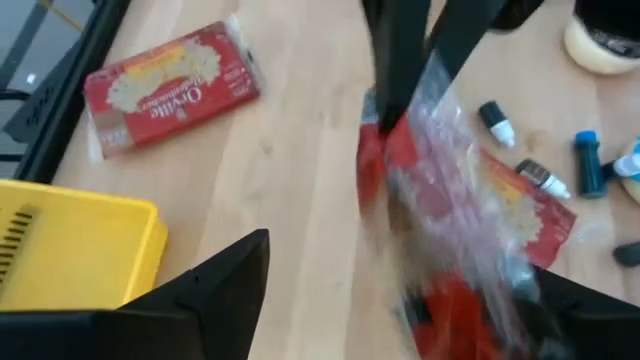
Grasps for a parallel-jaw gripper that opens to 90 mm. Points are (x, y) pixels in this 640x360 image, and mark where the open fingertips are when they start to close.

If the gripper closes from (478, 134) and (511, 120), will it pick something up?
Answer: Yes

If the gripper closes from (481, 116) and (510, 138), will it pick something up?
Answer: No

